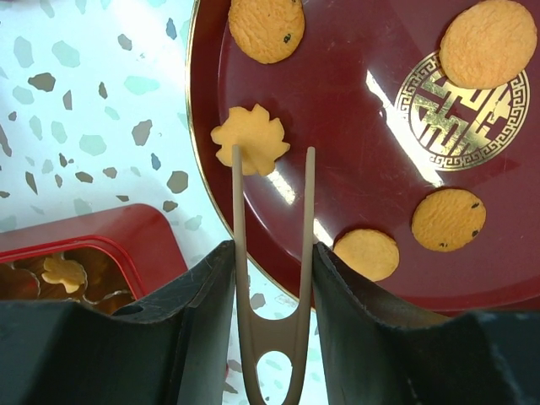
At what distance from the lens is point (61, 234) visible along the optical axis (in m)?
0.218

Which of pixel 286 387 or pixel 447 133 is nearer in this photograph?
pixel 447 133

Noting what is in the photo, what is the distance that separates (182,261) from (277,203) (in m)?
0.091

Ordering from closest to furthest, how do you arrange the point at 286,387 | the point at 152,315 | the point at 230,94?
1. the point at 152,315
2. the point at 230,94
3. the point at 286,387

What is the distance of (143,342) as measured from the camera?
0.154ft

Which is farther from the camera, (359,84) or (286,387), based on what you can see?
(286,387)

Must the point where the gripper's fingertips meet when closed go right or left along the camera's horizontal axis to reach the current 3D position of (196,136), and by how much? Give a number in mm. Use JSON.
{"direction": "left", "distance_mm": 45}

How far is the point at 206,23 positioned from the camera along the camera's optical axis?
6.78 inches

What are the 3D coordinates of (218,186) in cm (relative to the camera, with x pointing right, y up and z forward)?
(-3.6, 1.3, 20.7)

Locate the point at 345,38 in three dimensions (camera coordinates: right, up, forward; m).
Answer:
(0.038, 0.092, 0.180)

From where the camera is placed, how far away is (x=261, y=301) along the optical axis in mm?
264

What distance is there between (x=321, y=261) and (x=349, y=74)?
0.117m

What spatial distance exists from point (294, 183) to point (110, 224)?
12.4 cm

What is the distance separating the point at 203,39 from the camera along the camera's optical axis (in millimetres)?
176

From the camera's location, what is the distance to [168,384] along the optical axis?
6.3 cm

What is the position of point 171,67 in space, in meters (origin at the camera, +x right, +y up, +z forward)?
(-0.065, 0.087, 0.204)

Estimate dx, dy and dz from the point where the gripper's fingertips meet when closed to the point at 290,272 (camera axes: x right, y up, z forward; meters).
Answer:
(0.011, -0.027, 0.081)

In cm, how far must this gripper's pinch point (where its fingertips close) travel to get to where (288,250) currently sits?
8.8

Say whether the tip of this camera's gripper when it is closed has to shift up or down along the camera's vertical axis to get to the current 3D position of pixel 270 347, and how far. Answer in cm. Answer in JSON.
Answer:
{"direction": "down", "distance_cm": 3.8}

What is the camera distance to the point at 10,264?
22.3 cm

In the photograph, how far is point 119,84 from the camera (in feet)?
0.701

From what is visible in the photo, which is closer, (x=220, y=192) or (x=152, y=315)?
(x=152, y=315)

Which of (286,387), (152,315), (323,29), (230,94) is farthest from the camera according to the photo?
(286,387)

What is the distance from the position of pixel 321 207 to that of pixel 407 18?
118 millimetres

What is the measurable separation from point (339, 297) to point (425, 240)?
14.6 centimetres

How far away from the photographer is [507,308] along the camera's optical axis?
0.741 feet

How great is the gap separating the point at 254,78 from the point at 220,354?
0.500 ft
